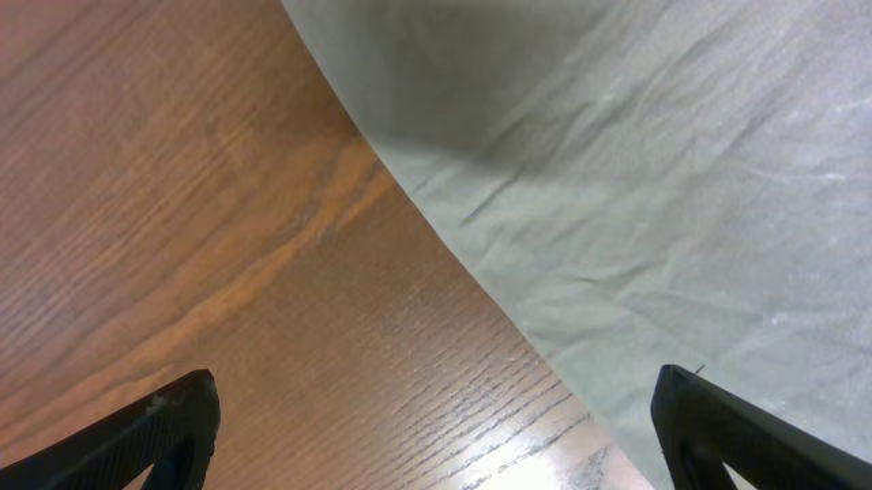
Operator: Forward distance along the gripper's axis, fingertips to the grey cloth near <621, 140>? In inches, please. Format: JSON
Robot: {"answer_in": 5.5}
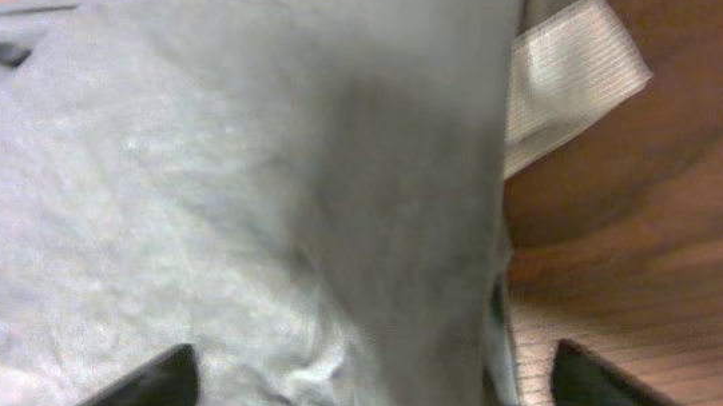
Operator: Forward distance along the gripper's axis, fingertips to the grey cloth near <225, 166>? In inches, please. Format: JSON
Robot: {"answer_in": 2.9}
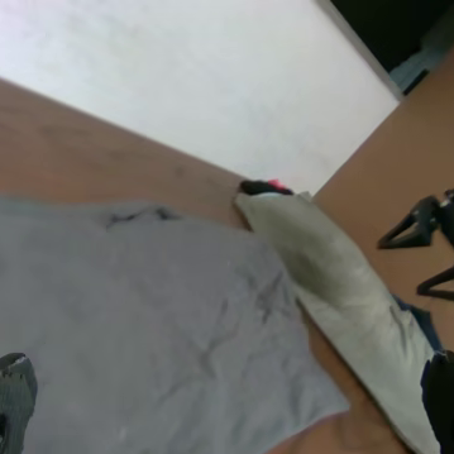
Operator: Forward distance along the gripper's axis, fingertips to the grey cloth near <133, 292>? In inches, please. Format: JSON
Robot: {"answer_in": 10.2}
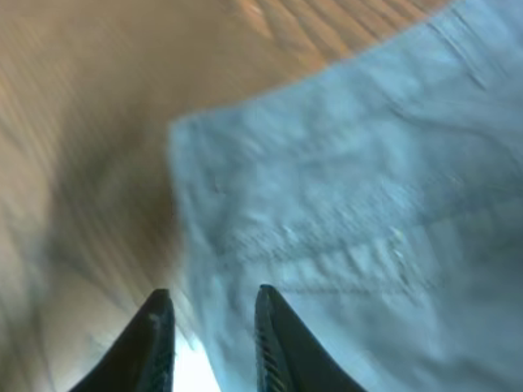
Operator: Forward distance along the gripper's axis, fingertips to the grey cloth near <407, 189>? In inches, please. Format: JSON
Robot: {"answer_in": 4.9}
